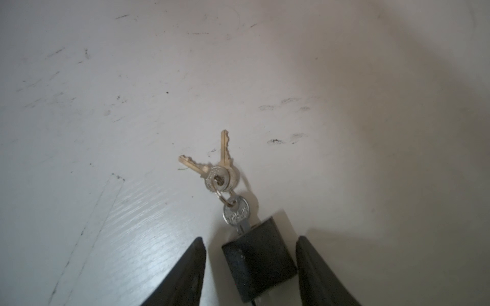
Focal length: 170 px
If you rotated this photo by 180 degrees, would the small silver key seen at (237, 214) be the higher of the two, compared with the dark padlock?
Answer: no
Treating the image as a 2D array with row 0 at the bottom, is the small silver key seen at (237, 214) in a higher-numbered row than the dark padlock?
Answer: yes
